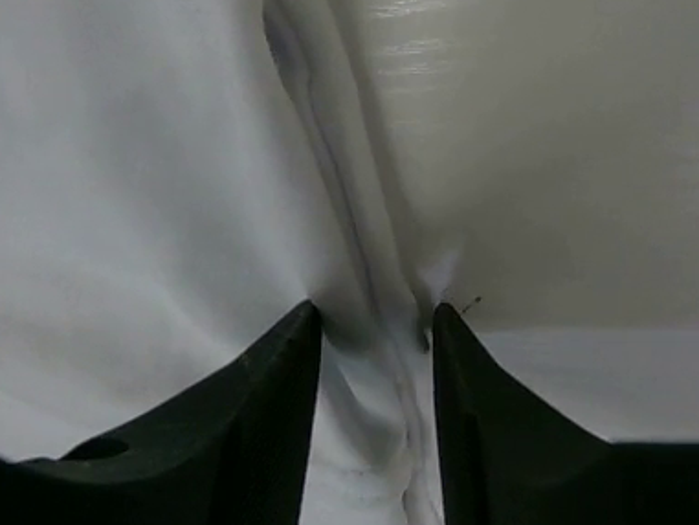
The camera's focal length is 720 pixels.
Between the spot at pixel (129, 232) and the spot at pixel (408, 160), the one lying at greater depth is the spot at pixel (129, 232).
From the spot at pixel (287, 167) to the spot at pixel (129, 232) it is 1.7 in.
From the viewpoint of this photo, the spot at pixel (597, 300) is 5.2 in away.
